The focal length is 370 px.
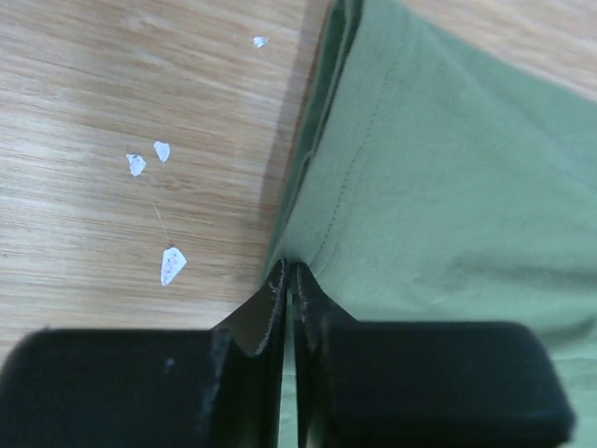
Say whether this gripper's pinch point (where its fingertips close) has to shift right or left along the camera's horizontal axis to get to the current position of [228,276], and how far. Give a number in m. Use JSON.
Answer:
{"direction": "left", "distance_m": 0.026}

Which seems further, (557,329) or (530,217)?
(557,329)

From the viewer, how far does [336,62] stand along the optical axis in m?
0.132

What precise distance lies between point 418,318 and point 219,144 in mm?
120

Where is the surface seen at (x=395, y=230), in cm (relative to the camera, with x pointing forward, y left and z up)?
(15.7, -4.1, -0.2)

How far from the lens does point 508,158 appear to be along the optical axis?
0.516ft

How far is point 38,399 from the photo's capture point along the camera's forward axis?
3.0 cm

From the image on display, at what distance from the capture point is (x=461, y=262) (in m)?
0.170

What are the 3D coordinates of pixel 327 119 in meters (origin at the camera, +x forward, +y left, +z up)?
(0.136, -0.011, 0.040)

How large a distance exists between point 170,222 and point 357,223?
0.244ft

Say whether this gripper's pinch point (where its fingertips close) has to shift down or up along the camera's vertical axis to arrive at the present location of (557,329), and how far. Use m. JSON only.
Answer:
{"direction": "down", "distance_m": 0.037}

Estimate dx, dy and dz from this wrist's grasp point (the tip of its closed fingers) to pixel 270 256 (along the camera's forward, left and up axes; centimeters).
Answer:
(0.3, 0.8, 0.6)

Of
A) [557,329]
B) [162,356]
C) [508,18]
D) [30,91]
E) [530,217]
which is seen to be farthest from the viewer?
[557,329]

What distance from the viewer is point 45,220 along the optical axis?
0.128 m

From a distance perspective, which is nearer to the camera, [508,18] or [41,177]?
[41,177]

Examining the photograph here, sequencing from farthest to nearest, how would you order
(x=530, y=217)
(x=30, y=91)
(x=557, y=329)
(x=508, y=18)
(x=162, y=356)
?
1. (x=557, y=329)
2. (x=530, y=217)
3. (x=508, y=18)
4. (x=30, y=91)
5. (x=162, y=356)

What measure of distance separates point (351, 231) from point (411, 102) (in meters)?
0.056

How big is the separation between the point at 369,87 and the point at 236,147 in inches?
2.14

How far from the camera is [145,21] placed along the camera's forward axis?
0.117m

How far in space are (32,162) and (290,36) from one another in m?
0.099

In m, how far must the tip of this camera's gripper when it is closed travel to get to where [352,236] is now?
0.029

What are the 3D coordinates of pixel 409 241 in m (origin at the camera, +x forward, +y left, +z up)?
(0.161, -0.048, -0.007)

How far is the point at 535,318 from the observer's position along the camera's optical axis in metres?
0.188

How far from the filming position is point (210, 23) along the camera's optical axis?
122 mm

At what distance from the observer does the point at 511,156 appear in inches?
6.19

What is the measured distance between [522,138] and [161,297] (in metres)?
0.166

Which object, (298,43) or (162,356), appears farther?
(298,43)
